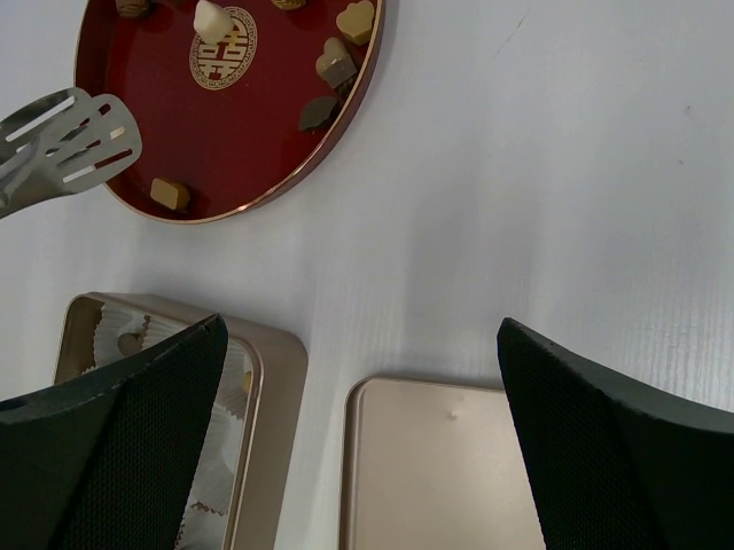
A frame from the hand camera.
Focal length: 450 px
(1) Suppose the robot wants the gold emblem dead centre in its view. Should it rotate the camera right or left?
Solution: left
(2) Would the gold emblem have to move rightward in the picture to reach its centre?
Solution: yes
